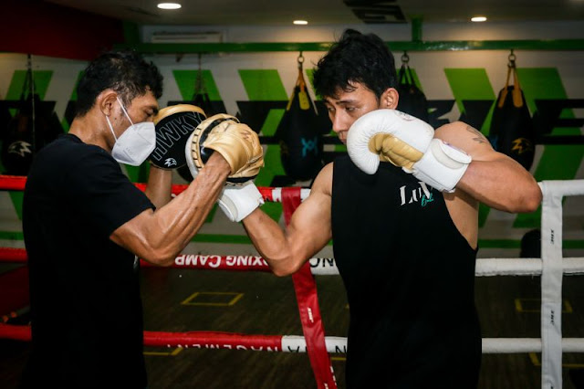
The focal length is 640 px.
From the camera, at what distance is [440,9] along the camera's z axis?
5.35m

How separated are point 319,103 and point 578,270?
4.70 m

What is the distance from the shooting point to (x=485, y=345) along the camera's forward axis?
6.64 ft

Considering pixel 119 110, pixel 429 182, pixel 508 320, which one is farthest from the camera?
pixel 508 320

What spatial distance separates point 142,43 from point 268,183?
191cm

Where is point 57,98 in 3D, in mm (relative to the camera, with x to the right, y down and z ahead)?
(-2526, -1035, 6871)

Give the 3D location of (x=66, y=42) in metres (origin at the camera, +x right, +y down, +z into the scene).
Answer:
(-1.94, -1.30, 5.48)

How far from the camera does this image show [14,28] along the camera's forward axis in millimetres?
4770

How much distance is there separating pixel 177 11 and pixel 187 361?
3.07m

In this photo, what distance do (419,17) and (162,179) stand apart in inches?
175

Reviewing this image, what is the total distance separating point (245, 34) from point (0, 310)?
3643 millimetres

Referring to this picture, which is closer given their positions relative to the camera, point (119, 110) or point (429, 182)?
point (429, 182)

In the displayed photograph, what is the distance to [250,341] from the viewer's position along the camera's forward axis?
6.79ft

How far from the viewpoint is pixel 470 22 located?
6359mm

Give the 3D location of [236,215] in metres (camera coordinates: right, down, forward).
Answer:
(-0.15, 0.05, 1.70)

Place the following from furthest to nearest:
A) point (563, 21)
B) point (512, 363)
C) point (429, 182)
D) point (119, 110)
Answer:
point (563, 21) → point (512, 363) → point (119, 110) → point (429, 182)

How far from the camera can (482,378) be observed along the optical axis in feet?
12.1

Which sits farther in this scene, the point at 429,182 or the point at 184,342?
the point at 184,342

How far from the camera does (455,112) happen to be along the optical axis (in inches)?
254

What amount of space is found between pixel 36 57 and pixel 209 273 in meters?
2.92

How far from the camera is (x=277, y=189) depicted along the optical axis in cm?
206

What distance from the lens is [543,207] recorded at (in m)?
1.94

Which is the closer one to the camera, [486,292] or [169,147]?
[169,147]
